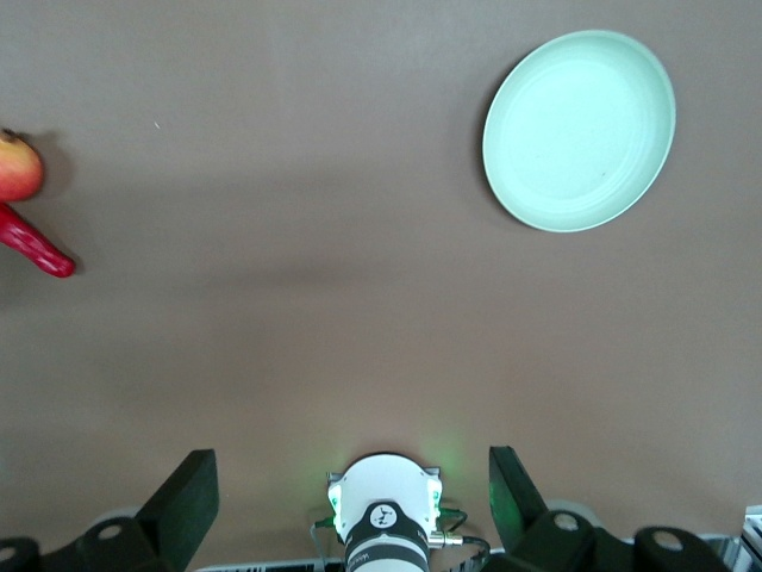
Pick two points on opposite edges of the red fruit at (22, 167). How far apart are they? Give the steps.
Real size ≈ 6.7 cm
Edges: (22, 141), (22, 199)
Apparent size = 199 − 141 = 58 px
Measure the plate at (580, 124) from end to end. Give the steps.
Real size ≈ 21.9 cm
Edges: (515, 67), (642, 194)
Apparent size = √((642 − 515)² + (194 − 67)²) = 180 px
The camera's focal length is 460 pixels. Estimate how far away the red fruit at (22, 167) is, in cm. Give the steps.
Depth = focal length × real size / apparent size = 460 × 6.7 / 58 = 53.1 cm
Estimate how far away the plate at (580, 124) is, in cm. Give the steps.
Depth = focal length × real size / apparent size = 460 × 21.9 / 180 = 56.0 cm
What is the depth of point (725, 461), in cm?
75.5
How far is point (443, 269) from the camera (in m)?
0.620
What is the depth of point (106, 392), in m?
0.688
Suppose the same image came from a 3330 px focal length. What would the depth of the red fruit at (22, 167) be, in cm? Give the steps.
Depth = focal length × real size / apparent size = 3330 × 6.7 / 58 = 384.7 cm
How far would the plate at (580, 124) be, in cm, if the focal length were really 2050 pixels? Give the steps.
Depth = focal length × real size / apparent size = 2050 × 21.9 / 180 = 249.4 cm
